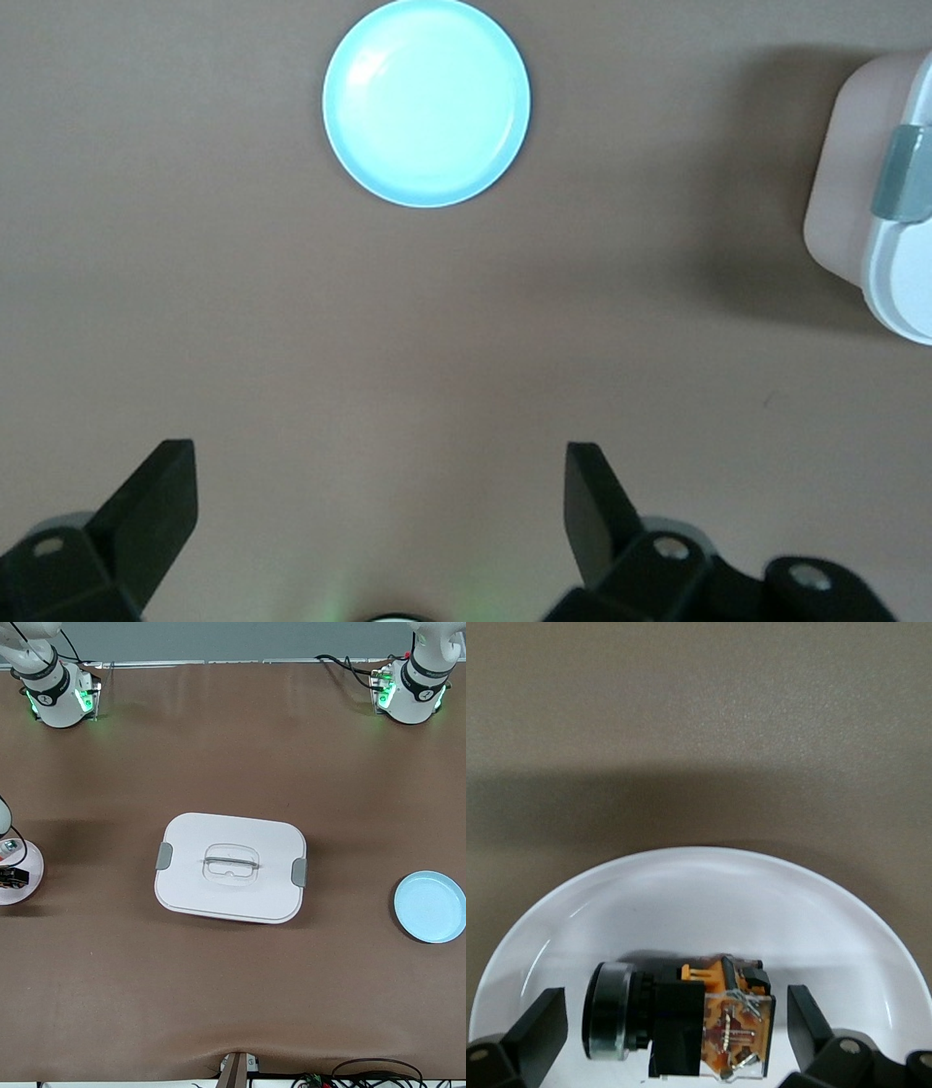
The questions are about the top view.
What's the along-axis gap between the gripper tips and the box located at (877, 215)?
around 280 millimeters
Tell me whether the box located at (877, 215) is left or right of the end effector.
right
